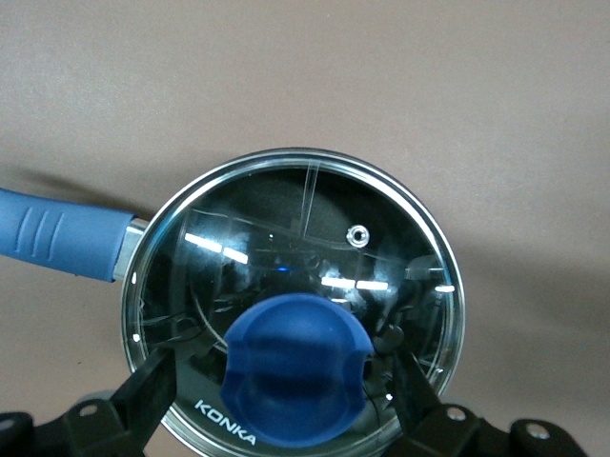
Q: how far left or right do the fingers have to go to be in line with the handle
Round it.
A: 0.11 m left
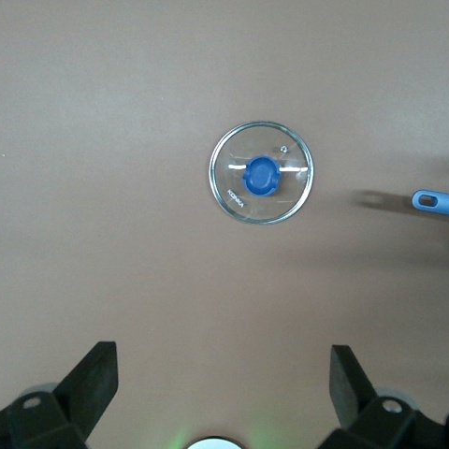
Q: how far left or right do the fingers have to go to be in line with the lid near (261, 173)
Round it.
A: 0.03 m right
